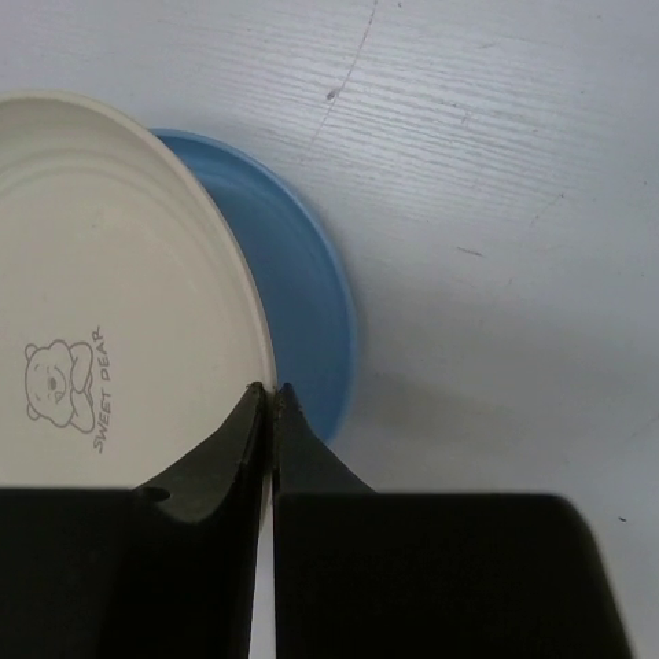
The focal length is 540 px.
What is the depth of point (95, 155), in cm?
17.4
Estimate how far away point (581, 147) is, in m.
0.23
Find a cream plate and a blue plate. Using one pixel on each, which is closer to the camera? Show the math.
Cream plate: pixel (62, 326), depth ≈ 19.7 cm
Blue plate: pixel (293, 261), depth ≈ 25.9 cm
Comparison: 19.7 < 25.9
Answer: cream plate
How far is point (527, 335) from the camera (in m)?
0.25
